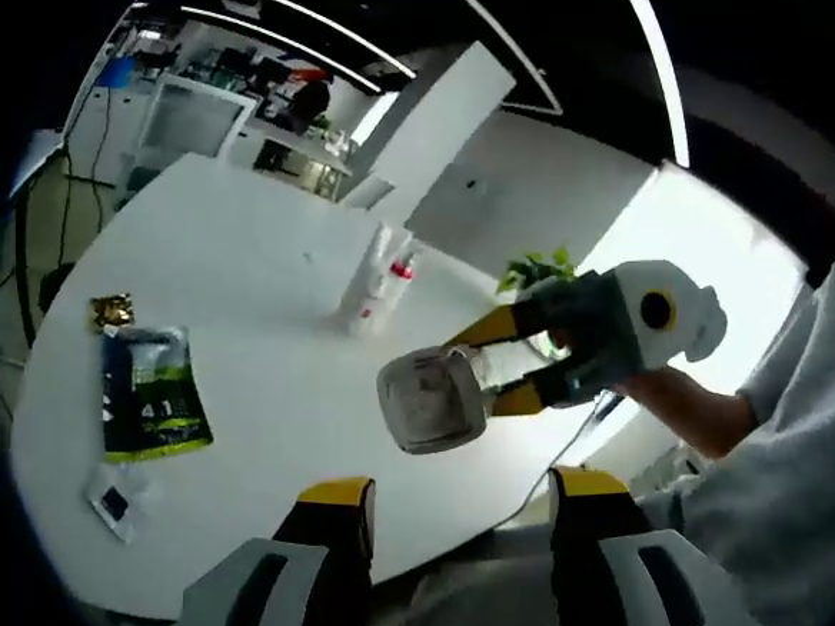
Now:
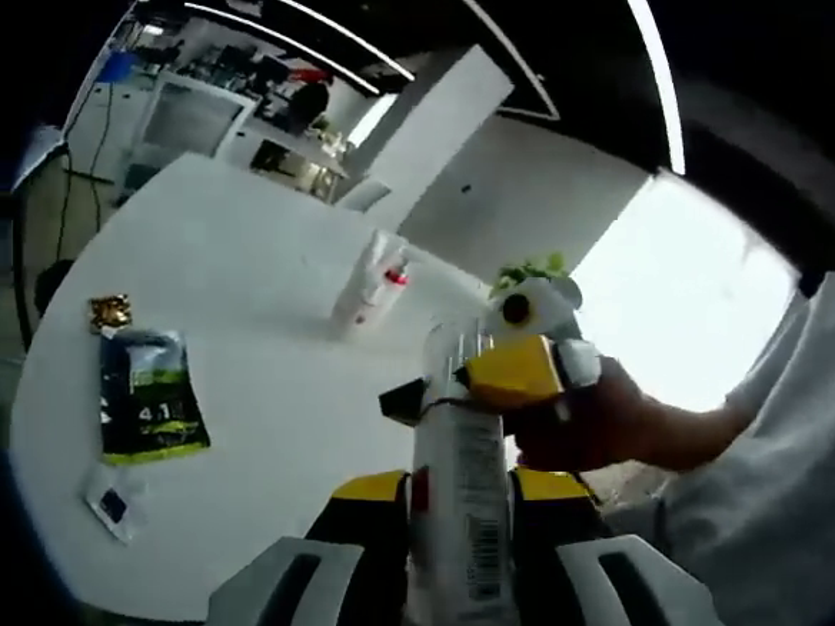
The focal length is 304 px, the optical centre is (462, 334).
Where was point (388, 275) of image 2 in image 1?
[393, 269]
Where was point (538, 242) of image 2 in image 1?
[545, 236]
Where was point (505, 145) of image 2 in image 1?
[510, 140]
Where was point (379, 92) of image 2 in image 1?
[381, 90]
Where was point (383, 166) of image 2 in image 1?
[387, 163]
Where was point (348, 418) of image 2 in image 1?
[354, 413]
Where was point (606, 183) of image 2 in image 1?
[612, 177]
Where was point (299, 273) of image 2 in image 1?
[304, 270]
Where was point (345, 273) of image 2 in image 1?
[350, 269]
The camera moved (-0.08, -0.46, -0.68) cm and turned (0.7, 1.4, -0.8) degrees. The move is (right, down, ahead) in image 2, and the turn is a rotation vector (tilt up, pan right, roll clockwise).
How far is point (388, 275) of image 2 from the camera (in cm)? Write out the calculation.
In image 1: (393, 269)
Lens distortion: small
Without the rotation = (393, 269) rotated by (-0.7, -1.4, 0.8) degrees = (386, 271)
Parallax in y = 271 - 275 = -4 px, too small to triangulate
Depth ≈ 46.3 cm
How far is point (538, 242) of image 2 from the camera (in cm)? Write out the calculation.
In image 1: (545, 236)
Lens distortion: small
Without the rotation = (545, 236) rotated by (-0.7, -1.4, 0.8) degrees = (538, 242)
Parallax in x = 538 - 538 = 0 px, too small to triangulate
Depth ≈ 290.4 cm
